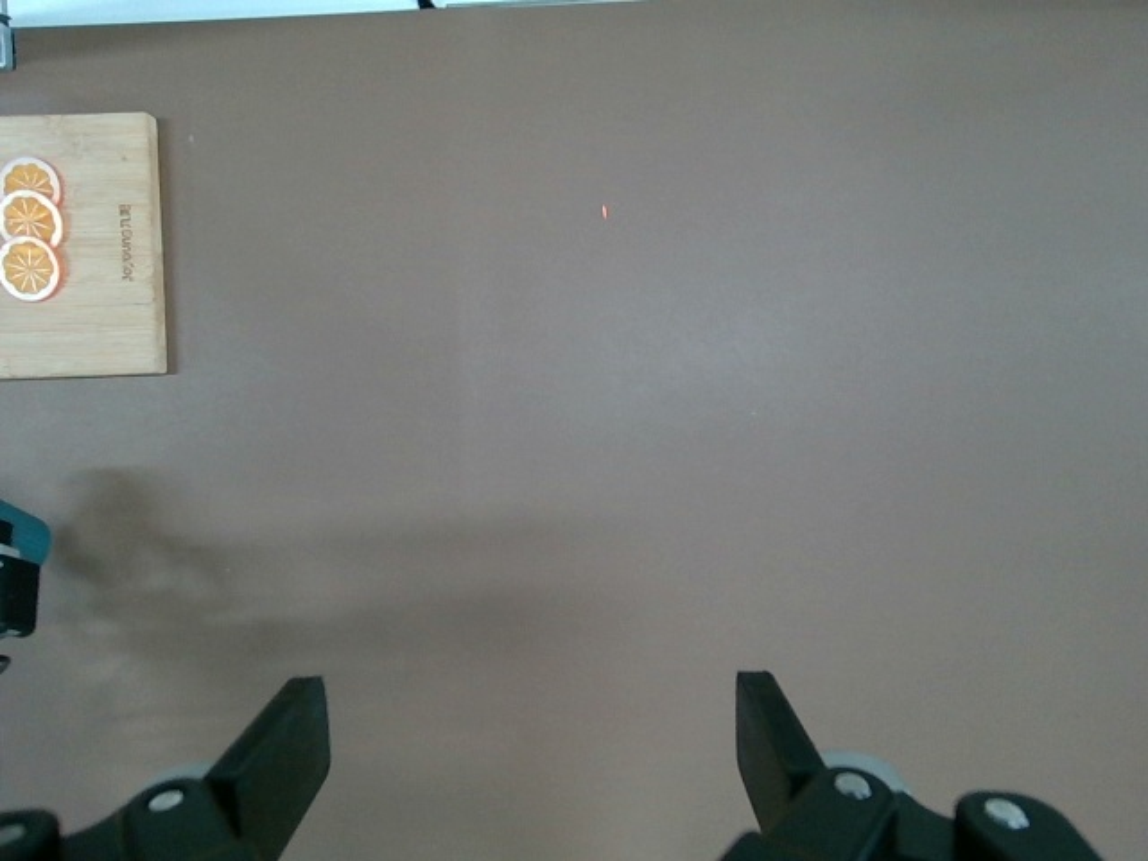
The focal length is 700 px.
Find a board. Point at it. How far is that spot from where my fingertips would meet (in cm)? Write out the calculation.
Where the fingertips would meet: pixel (532, 686), depth ≈ 16.4 cm
Board: pixel (101, 327), depth ≈ 63.6 cm
Forward = object depth - fingertip depth = 63.6 - 16.4 = 47.2 cm
Right of the fingertips ≈ -43.0 cm
Down from the fingertips ≈ -15.8 cm
Distance = sqrt(forward^2 + right^2 + down^2) = sqrt(47.2^2 + (-43.0)^2 + (-15.8)^2) = 65.8 cm
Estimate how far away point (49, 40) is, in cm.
64.0
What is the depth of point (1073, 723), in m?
0.63
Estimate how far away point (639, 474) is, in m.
0.64
